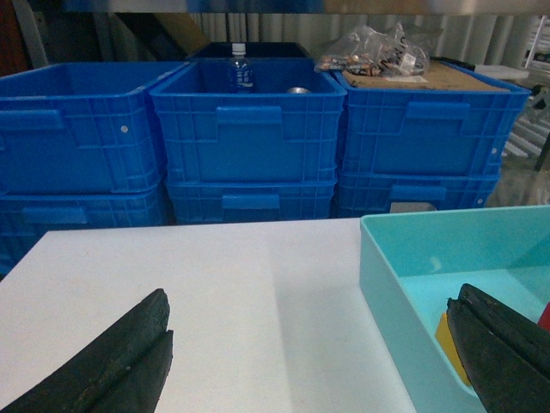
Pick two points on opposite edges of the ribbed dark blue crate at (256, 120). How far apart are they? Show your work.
Real span ≈ 28.8 cm
Edges: (162, 122), (338, 119)
Span in the image = sqrt((338 - 162)^2 + (122 - 119)^2) = 176 px
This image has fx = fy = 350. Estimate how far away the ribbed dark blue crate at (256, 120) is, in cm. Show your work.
Distance from the camera = focal length * real span / span in the image = 350 * 28.8 / 176 = 57.3 cm
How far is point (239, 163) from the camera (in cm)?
60.5
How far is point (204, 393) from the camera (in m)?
0.336
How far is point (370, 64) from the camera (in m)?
0.761
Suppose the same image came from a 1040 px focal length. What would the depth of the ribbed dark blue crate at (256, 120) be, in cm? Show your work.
Distance from the camera = focal length * real span / span in the image = 1040 * 28.8 / 176 = 170.2 cm
